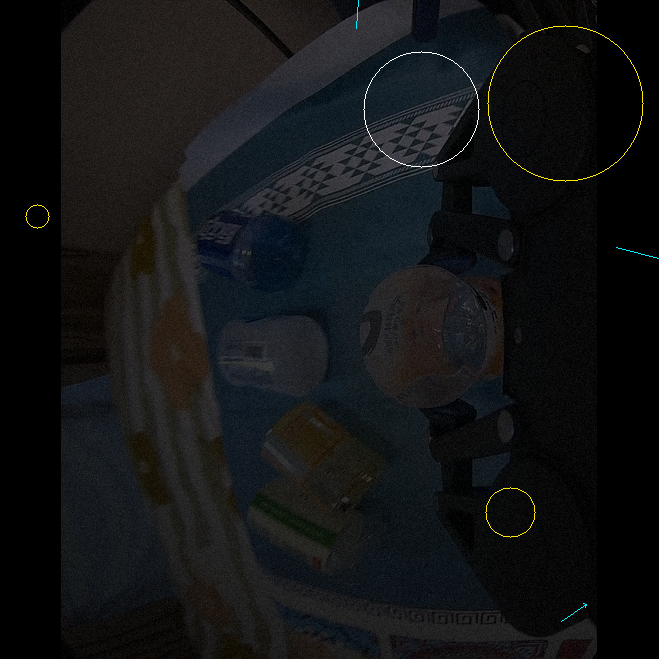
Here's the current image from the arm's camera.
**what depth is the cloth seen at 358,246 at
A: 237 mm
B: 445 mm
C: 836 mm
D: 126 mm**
A: 237 mm

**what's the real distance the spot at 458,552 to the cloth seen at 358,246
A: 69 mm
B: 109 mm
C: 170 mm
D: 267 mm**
D: 267 mm

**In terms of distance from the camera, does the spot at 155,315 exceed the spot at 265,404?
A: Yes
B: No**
A: Yes

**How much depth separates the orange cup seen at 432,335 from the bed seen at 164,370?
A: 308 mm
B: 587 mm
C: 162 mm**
B: 587 mm

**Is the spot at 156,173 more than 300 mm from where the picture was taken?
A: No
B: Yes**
B: Yes

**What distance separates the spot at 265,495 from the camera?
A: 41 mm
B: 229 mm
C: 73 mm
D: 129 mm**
B: 229 mm

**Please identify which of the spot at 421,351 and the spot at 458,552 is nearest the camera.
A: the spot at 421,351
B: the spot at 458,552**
A: the spot at 421,351

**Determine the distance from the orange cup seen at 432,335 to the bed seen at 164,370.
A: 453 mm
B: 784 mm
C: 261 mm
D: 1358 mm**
B: 784 mm

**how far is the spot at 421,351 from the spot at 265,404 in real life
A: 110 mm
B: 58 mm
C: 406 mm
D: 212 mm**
D: 212 mm

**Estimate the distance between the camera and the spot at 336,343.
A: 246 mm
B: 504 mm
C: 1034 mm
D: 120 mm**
A: 246 mm

